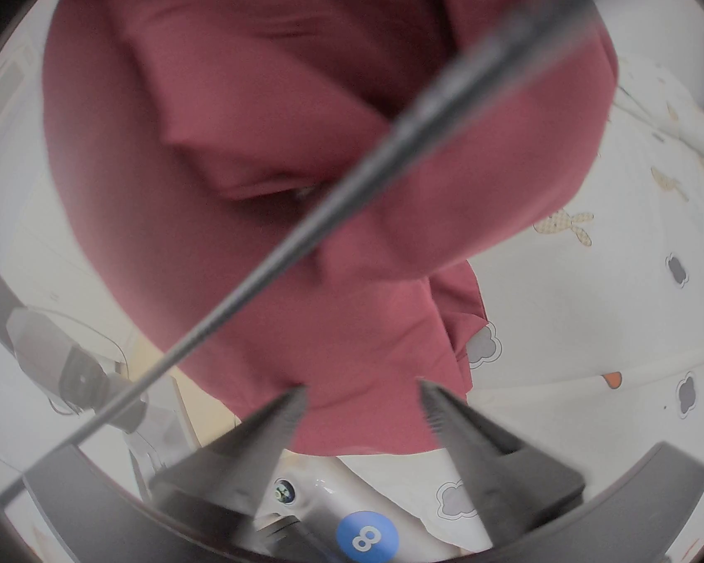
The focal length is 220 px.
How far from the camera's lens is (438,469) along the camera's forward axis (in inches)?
5.83

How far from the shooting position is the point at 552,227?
188 millimetres

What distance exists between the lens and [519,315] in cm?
17.1

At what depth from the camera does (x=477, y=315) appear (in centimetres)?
19.0

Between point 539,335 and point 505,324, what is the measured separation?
35mm

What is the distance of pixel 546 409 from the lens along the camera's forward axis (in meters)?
0.127

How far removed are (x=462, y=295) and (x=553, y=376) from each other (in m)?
0.118

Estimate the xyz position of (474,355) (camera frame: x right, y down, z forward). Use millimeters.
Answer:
(115, 70, 179)

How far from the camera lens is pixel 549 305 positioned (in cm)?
15.8

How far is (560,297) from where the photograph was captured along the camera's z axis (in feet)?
0.510

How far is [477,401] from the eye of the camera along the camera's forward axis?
16.1 centimetres

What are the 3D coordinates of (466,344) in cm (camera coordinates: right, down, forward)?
(11.0, 6.1, 18.7)

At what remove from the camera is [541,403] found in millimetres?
131

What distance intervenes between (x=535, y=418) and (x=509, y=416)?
25mm

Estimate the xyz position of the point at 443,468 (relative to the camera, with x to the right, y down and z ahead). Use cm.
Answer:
(8.0, 17.1, 14.7)
